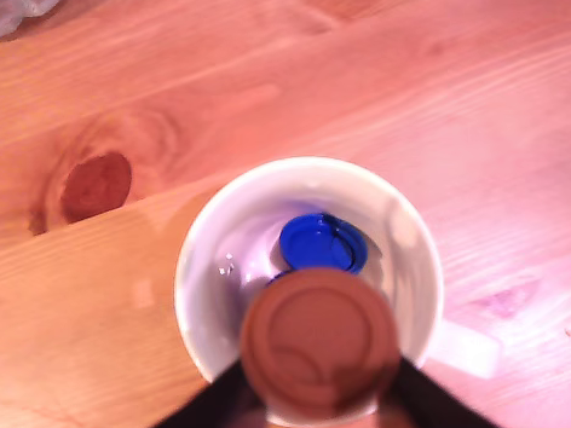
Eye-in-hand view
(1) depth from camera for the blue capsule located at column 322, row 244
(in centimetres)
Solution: about 23.4 centimetres
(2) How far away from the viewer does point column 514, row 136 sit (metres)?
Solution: about 0.251 metres
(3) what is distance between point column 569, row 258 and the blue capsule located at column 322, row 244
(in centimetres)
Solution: about 11.0 centimetres
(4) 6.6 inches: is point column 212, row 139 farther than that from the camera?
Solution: yep
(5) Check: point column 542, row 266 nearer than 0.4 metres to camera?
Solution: yep
